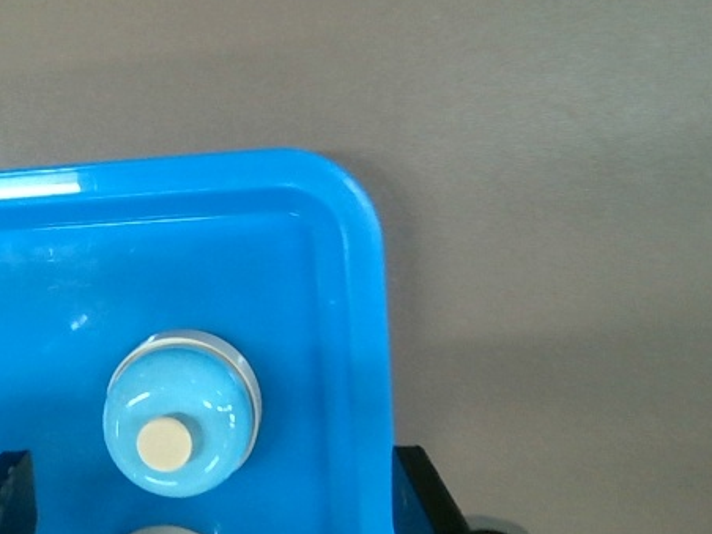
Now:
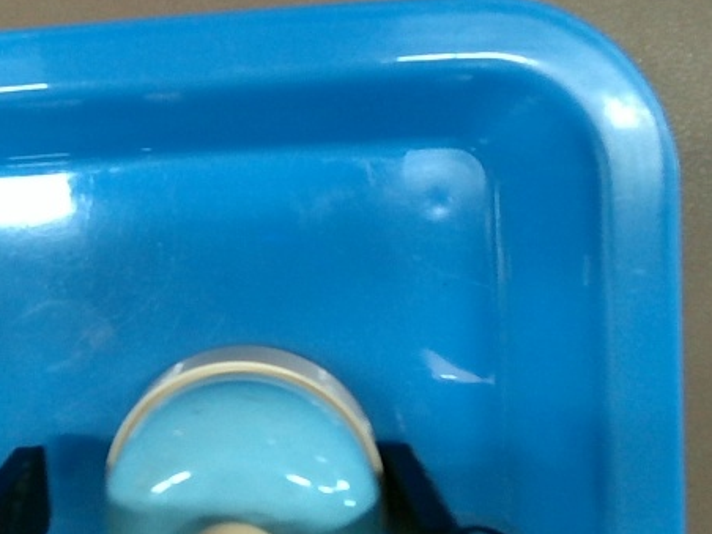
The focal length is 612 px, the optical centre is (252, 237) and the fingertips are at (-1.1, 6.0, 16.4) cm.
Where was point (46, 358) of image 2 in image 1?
[72, 333]
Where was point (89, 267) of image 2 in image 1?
[92, 285]
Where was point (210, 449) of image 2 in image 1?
[157, 383]
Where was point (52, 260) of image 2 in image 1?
[70, 281]
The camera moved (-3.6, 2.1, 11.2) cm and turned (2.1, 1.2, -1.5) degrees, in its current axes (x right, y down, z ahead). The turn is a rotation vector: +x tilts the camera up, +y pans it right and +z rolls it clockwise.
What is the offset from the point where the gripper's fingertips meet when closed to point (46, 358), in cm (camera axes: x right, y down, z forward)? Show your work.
Match in image 1: (72, 333)
Lens distortion: small
Without the rotation = (72, 333) rotated by (-2.1, -1.2, 1.5) degrees = (54, 352)
Parallax in x = 54 - 46 = 8 px, too small to triangulate
Estimated depth ≈ 15.2 cm
Right of the camera = (x - centre x) · depth / focal length = (46 - 252) · 15.2 / 612 = -5.1 cm
Down from the camera = (y - centre y) · depth / focal length = (358 - 237) · 15.2 / 612 = 3.0 cm
Offset = (right, down, depth) - fingertips = (-5.1, 3.0, 15.2) - (-1.1, 6.0, 16.4) = (-4.0, -3.0, -1.2) cm
Is that point where the fingertips would close? no
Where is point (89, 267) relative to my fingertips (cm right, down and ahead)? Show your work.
Match in image 1: (92, 285)
Lens distortion: small, but the point shifts too little to triangulate reliably
Estimated depth ≈ 15.0 cm
Right of the camera = (x - centre x) · depth / focal length = (89 - 252) · 15.0 / 612 = -4.0 cm
Down from the camera = (y - centre y) · depth / focal length = (267 - 237) · 15.0 / 612 = 0.7 cm
Offset = (right, down, depth) - fingertips = (-4.0, 0.7, 15.0) - (-1.1, 6.0, 16.4) = (-2.9, -5.3, -1.4) cm
Is that point where the fingertips would close? no
